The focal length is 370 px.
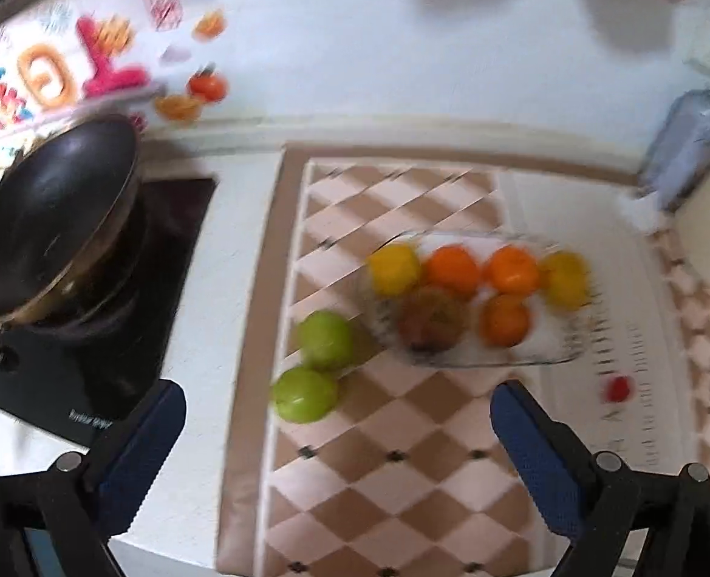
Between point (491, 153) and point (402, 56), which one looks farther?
point (491, 153)

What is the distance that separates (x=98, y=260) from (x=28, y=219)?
0.241 meters

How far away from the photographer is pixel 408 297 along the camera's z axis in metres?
0.342

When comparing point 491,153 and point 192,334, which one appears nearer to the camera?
point 192,334

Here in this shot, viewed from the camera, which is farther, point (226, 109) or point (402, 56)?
point (226, 109)

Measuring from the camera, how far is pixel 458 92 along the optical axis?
0.445 m

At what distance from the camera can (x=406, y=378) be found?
0.367m

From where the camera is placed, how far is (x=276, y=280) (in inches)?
16.63

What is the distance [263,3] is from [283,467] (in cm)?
50.8

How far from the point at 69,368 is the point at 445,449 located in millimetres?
452

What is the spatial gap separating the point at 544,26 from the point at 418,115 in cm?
22.6

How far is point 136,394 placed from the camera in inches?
13.93

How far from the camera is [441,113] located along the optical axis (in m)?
0.481

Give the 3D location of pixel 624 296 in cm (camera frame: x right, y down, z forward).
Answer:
(35.8, 1.4, 40.1)

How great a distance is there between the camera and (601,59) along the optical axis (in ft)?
1.155

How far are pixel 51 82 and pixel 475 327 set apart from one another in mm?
713

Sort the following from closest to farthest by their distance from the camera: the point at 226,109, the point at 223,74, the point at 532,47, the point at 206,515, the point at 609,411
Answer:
the point at 206,515, the point at 609,411, the point at 532,47, the point at 223,74, the point at 226,109

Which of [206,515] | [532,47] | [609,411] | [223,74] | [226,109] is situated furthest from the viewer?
[226,109]

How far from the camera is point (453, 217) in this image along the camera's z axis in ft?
1.513

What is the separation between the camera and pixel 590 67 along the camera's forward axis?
36.7cm

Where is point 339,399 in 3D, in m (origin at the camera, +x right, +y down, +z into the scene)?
(-0.015, 0.110, 0.358)

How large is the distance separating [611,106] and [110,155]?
0.713m

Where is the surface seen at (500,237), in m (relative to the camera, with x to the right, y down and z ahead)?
(0.173, -0.058, 0.415)
